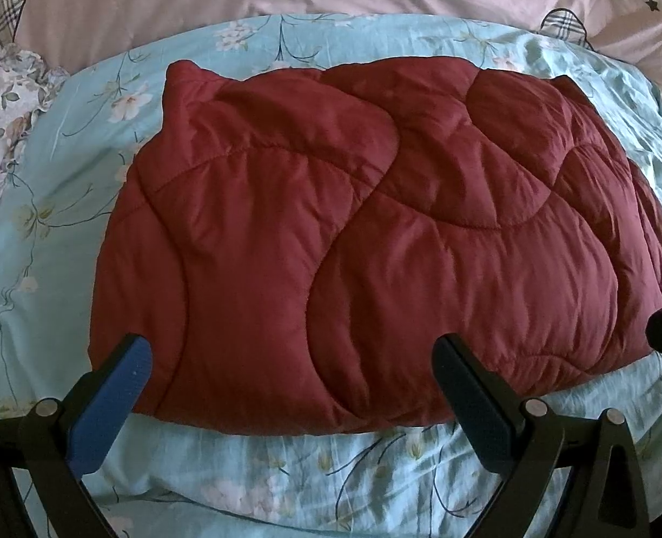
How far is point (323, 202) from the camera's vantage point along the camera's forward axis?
18.4cm

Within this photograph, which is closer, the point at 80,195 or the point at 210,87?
the point at 210,87

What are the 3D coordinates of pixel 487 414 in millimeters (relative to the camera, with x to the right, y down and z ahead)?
(43, 39, 77)

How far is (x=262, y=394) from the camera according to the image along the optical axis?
6.05 inches

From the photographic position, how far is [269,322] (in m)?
0.159

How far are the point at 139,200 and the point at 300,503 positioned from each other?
0.765ft

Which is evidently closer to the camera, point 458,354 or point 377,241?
point 458,354

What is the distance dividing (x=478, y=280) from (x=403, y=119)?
0.424 feet

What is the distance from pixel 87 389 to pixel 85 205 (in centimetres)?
32.5

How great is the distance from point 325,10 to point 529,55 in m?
0.366

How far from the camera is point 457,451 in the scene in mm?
209

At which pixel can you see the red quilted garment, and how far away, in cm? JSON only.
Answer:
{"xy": [361, 231], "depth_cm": 17.8}

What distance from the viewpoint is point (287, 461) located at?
0.664ft

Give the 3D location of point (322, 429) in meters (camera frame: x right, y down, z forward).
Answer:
(-0.003, 0.087, 0.167)

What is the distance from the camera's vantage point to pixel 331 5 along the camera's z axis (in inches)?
16.26

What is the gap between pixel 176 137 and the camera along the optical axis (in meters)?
0.200

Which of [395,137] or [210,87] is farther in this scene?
[210,87]

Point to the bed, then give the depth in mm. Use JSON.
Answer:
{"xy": [285, 491], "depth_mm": 193}

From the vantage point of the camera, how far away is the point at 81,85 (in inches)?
14.73
